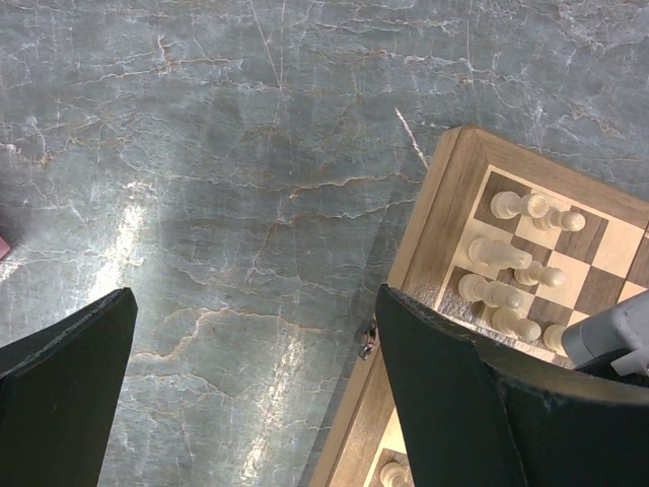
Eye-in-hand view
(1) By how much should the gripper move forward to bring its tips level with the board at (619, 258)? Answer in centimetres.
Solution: About 9.1 centimetres.
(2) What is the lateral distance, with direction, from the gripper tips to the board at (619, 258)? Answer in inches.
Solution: 9.3 inches to the right, more or less.
